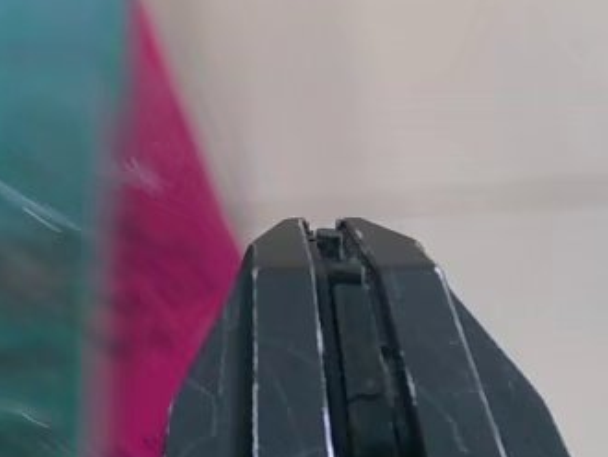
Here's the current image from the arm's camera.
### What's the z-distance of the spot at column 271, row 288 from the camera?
Approx. 73 mm.

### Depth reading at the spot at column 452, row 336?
Approx. 70 mm.

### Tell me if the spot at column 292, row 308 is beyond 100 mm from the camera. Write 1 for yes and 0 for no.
0

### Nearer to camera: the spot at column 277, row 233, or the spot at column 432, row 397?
The spot at column 432, row 397.

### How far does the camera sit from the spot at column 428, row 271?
Approx. 76 mm.

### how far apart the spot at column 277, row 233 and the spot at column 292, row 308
Approx. 17 mm.

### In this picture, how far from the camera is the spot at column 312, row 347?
Approx. 67 mm.

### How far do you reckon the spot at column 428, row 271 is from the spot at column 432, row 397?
Approx. 16 mm.

